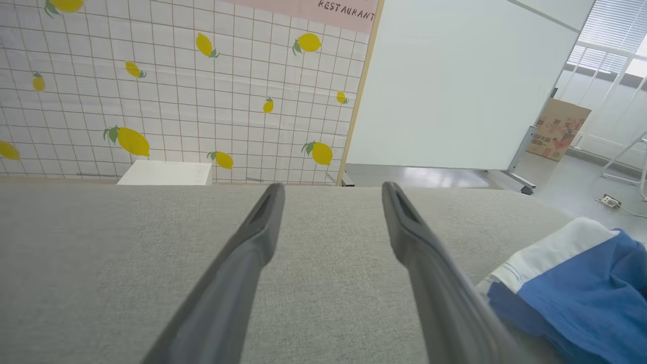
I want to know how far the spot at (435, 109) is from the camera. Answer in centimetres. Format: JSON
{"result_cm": 112.1}
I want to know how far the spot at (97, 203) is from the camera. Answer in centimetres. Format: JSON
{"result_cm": 27.4}
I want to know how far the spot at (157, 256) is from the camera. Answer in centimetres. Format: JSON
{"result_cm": 22.0}
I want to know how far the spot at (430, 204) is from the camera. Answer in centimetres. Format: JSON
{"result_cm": 40.5}
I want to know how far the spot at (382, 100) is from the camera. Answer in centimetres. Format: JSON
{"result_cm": 103.4}
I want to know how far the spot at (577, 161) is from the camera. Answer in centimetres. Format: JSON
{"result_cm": 235.4}
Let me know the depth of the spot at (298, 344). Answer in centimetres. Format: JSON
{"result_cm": 17.5}
